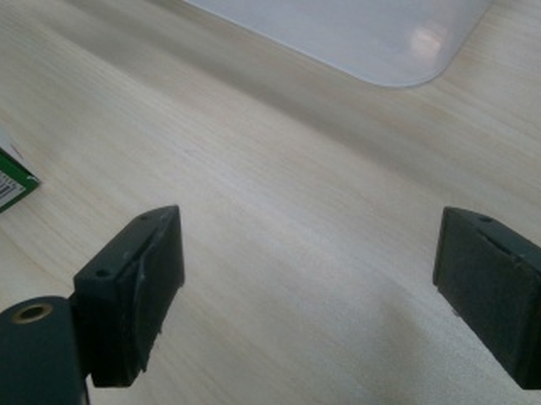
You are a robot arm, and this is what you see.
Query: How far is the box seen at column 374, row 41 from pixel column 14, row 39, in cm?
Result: Estimated: 19.6 centimeters.
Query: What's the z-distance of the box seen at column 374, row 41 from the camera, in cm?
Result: 18.2 centimeters, roughly.
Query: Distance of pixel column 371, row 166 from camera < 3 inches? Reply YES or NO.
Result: NO
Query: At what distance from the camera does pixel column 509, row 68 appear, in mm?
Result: The depth is 169 millimeters.
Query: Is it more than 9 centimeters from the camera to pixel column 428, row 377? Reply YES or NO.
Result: YES
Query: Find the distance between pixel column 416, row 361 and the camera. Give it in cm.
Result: Estimated at 11.8 centimeters.
